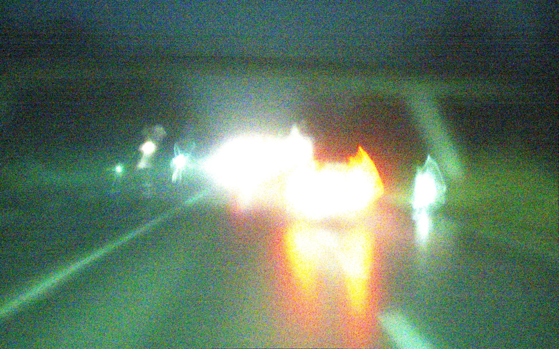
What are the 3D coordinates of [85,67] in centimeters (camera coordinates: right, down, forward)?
(-889, -474, 4616)

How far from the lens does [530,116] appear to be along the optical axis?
3910 centimetres

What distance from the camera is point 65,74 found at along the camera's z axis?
46613 mm

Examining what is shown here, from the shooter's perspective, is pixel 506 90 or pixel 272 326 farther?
pixel 506 90

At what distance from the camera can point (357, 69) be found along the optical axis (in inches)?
1761

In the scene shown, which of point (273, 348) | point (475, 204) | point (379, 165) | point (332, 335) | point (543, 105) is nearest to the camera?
point (273, 348)

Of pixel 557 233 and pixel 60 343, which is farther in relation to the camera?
pixel 557 233

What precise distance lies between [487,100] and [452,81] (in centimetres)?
197

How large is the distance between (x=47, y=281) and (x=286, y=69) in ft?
111

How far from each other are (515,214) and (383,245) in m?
9.33

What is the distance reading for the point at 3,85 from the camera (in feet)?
153

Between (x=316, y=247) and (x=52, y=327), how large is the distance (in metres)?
13.0

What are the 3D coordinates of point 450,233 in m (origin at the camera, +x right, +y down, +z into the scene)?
(6.24, 2.22, 35.98)

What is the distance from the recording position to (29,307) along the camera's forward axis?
10.4m

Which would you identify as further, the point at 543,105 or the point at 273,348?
the point at 543,105

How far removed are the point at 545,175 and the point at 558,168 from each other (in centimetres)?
62

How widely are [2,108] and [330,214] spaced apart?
29.0m

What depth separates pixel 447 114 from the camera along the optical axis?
46.6 m

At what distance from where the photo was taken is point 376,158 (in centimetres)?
2151

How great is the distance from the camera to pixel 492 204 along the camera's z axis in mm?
33605

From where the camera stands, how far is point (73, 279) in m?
12.7

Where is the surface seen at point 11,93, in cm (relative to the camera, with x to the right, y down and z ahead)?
(-1246, -362, 4669)

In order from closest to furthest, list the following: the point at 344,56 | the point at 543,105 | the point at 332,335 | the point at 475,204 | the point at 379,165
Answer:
the point at 332,335
the point at 379,165
the point at 475,204
the point at 543,105
the point at 344,56
